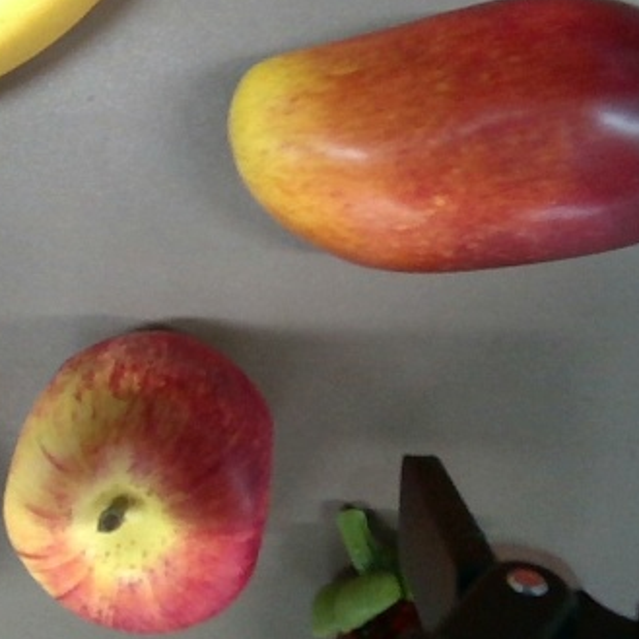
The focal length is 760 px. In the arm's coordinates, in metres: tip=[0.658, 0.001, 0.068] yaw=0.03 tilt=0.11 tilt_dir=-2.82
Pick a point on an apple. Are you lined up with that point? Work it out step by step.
Apple: pixel (142, 476)
Going straight down, the gripper lands at: (187, 470)
Gap right in the picture ≈ -0.011 m
Gap up in the picture ≈ -0.002 m
Picture right, in the arm's axes = (cos(yaw), sin(yaw)) = (cos(0.03), sin(0.03)) = (1.000, 0.030)
Picture up, in the arm's axes = (-sin(yaw), cos(yaw)) = (-0.030, 1.000)
Move = gap right × picture right + gap up × picture up = -0.011 × (1.000, 0.030) + (-0.002) × (-0.030, 1.000) = (-0.011, -0.002) m
Goal = tip + move = (0.658, 0.001) + (-0.011, -0.002) = (0.647, -0.001) m
Distance to move = √((-0.011)² + (-0.002)²) = 0.011 m
Lined up (within 0.02 m)? 0.011 < 0.02, so yes
